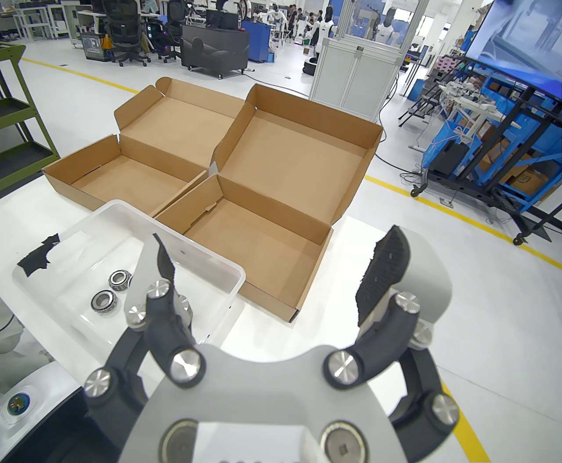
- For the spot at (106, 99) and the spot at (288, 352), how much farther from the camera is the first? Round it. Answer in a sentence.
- The spot at (106, 99) is more remote from the camera than the spot at (288, 352) by 168 cm.
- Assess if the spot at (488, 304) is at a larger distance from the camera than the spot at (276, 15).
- no
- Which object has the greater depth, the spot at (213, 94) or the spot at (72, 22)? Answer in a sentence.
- From the camera's viewpoint, the farther of the spot at (213, 94) and the spot at (72, 22) is the spot at (72, 22).
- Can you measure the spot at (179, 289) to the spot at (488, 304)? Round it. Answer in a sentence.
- From the spot at (179, 289) to the spot at (488, 304) it is 168 cm.
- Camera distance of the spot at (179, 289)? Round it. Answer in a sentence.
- From the lens, the spot at (179, 289) is about 39 cm away.
